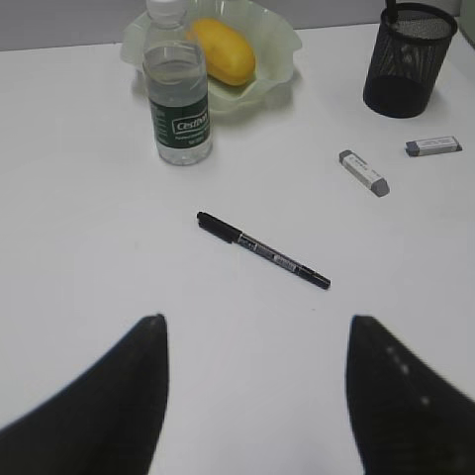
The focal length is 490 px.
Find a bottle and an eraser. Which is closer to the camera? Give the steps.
Bottle: pixel (173, 63), depth ≈ 43.3 cm
Eraser: pixel (351, 162), depth ≈ 51.2 cm
Compare the depths: 43.3 < 51.2
Answer: bottle
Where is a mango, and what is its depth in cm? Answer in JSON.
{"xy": [231, 61], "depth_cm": 57.1}
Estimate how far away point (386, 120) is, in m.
0.575
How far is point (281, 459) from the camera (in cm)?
33.2
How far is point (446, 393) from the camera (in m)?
0.083
